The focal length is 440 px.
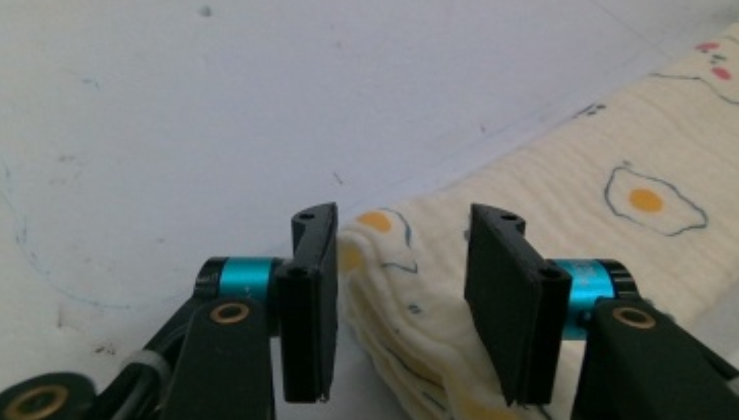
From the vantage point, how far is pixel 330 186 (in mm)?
151

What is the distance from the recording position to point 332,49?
0.631 feet

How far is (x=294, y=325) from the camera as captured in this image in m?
0.07

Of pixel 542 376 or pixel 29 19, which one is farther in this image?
pixel 29 19

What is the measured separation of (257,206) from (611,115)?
134 mm

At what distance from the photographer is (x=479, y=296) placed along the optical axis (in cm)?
9.1

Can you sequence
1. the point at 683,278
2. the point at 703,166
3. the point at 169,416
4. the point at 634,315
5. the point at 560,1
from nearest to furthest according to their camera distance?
the point at 169,416
the point at 634,315
the point at 683,278
the point at 703,166
the point at 560,1

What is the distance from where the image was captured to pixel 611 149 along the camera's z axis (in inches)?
6.06

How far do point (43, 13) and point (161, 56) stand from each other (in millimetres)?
53

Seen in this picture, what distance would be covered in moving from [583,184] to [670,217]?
0.088ft

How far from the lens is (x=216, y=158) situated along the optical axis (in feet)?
0.49

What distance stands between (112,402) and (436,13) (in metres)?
0.22

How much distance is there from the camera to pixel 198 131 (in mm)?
155

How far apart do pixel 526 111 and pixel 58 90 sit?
0.18m

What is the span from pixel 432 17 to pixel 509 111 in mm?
67

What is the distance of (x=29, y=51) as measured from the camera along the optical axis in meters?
0.16

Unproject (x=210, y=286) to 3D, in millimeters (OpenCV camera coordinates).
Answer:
(-28, 14, 78)

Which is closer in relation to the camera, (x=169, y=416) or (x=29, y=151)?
(x=169, y=416)

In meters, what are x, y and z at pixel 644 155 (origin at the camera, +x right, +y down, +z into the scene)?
(0.095, -0.019, 0.154)

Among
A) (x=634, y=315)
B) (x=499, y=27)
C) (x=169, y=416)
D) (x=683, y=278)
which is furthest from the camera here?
(x=499, y=27)

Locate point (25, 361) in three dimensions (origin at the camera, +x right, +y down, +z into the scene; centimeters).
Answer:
(-8.5, 3.8, 10.6)

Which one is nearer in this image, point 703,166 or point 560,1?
point 703,166

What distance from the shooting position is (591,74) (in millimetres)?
214
